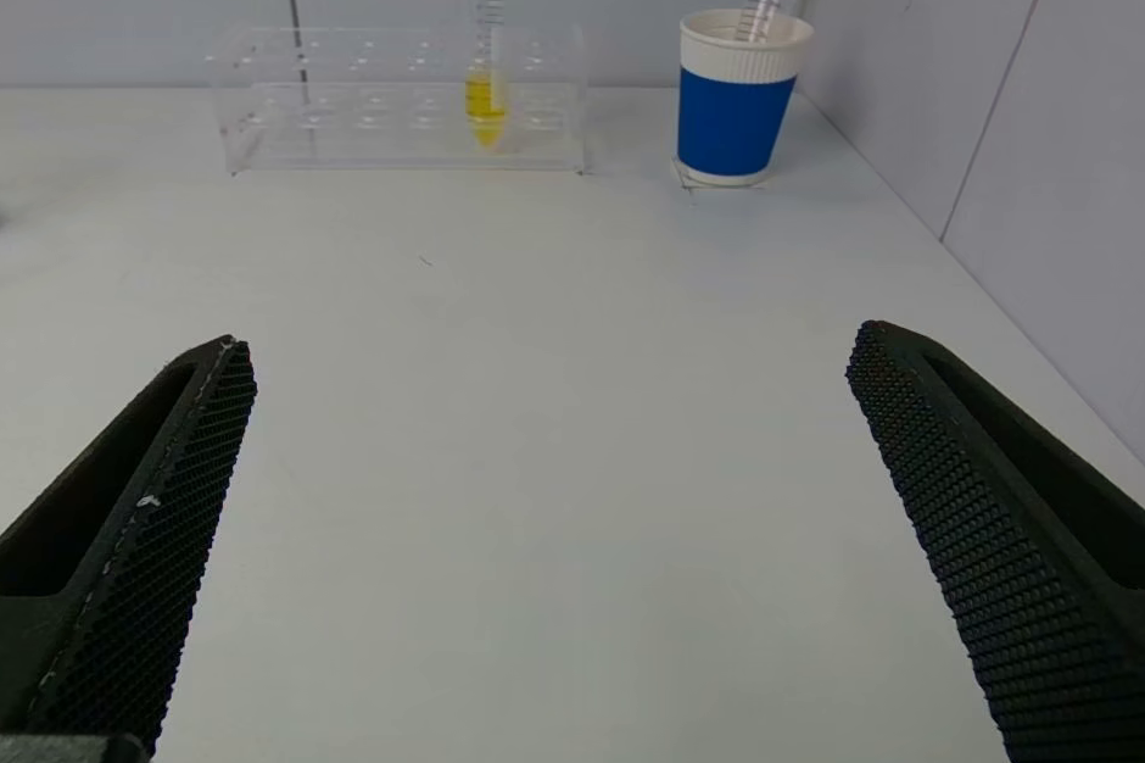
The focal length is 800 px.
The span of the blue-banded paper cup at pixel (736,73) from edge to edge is 6 cm.
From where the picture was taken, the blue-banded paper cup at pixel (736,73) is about 45 cm away.
